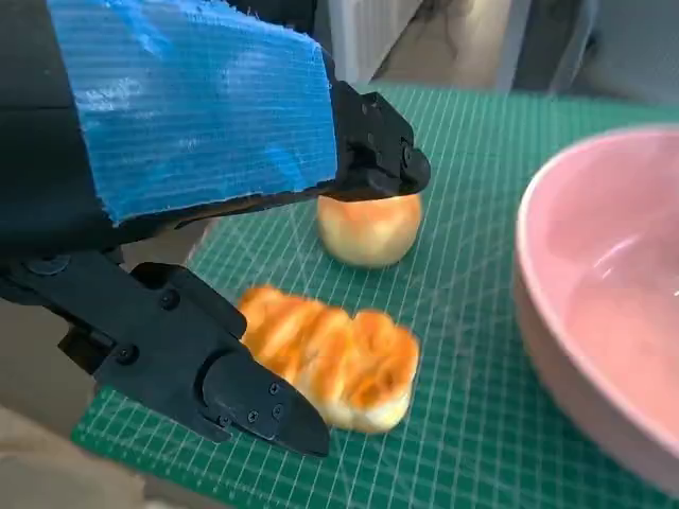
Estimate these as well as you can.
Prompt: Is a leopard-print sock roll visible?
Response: no

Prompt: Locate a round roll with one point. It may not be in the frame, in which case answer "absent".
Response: (368,229)

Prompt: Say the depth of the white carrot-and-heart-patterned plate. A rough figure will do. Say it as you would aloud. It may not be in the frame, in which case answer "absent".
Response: absent

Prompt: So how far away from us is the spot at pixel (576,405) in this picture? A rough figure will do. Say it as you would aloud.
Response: one hundred sixty-two millimetres

